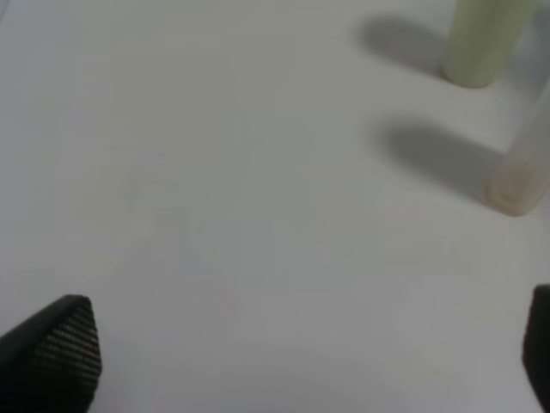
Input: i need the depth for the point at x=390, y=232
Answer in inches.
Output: ~14.4 in
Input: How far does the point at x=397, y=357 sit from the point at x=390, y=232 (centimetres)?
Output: ~9.2 cm
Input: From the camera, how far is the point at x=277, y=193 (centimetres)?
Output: ~38.7 cm
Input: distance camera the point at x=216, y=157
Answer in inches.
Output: ~16.1 in
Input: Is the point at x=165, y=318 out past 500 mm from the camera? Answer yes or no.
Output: no
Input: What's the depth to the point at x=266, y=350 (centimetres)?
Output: ~30.8 cm
